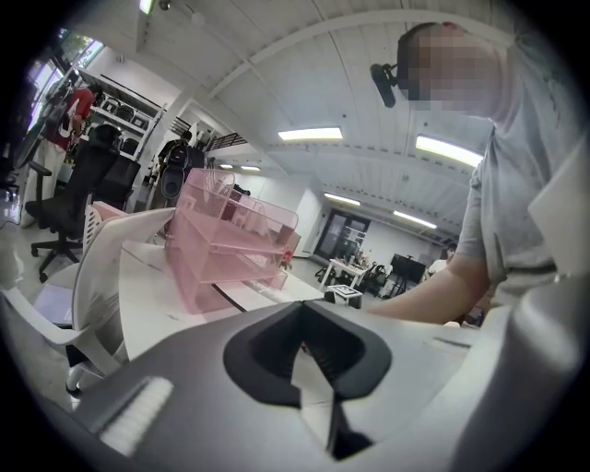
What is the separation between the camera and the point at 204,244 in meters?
0.225

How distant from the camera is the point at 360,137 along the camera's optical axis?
78.79 inches

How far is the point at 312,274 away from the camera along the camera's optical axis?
3.905 m

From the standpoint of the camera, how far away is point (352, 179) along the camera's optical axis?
3533 mm

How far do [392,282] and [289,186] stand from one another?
4.984m

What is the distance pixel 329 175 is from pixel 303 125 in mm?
1850

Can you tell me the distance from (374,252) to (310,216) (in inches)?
105.85

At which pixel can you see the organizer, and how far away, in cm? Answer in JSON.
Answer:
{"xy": [225, 243], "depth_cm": 24.3}

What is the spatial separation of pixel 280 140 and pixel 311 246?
3.770m

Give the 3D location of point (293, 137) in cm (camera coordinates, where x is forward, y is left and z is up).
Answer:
(217.9, 8.9, 171.1)

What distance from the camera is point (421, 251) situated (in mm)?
4044

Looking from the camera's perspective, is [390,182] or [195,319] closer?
[195,319]

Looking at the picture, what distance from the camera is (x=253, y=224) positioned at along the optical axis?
0.290 metres

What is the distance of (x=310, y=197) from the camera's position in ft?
14.479

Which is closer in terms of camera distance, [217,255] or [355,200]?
[217,255]

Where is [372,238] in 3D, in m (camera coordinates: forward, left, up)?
(4.760, -2.716, -0.143)

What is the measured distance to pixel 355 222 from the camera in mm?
4902

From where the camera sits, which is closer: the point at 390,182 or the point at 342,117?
the point at 342,117
